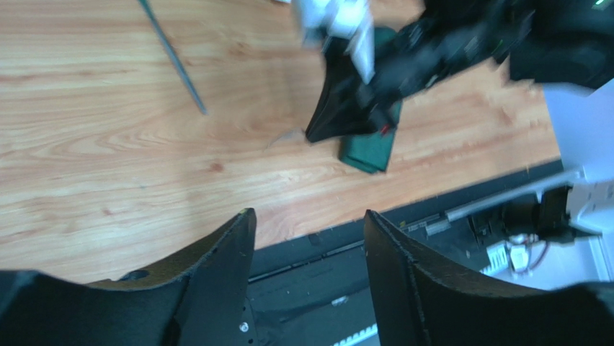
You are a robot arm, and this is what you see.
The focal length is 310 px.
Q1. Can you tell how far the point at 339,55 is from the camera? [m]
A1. 0.259 m.

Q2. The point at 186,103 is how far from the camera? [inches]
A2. 15.6 in.

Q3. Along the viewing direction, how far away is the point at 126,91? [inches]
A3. 14.6 in.

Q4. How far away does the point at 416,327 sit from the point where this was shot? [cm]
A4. 7.5 cm.

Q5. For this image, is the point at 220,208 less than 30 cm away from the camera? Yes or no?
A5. No.

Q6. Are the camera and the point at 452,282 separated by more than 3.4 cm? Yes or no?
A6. Yes.

